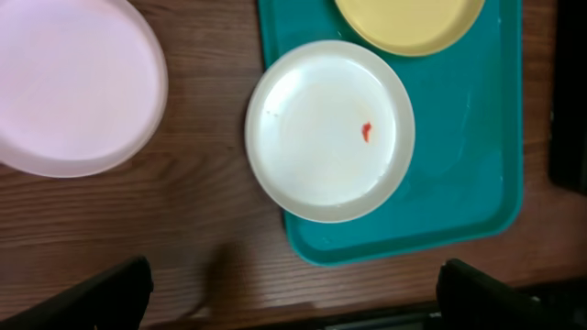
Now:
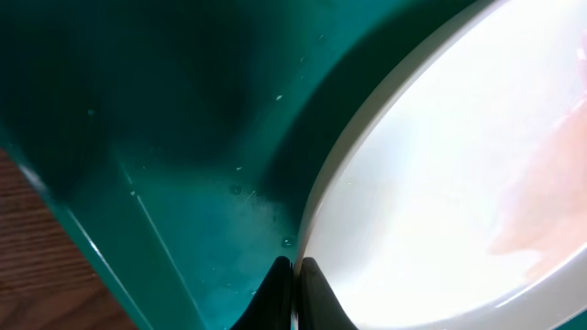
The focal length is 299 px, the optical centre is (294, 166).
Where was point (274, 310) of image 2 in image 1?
on the gripper
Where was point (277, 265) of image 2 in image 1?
on the gripper
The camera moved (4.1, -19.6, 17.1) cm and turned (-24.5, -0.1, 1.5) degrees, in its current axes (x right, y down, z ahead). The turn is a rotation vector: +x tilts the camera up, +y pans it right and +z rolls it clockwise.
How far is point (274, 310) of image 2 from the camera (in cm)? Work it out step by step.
Match in image 1: it moves with the camera, so can't triangulate
Depth ≈ 6.2 cm
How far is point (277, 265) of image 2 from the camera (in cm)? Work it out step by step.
Match in image 1: it moves with the camera, so can't triangulate
Depth ≈ 8.5 cm
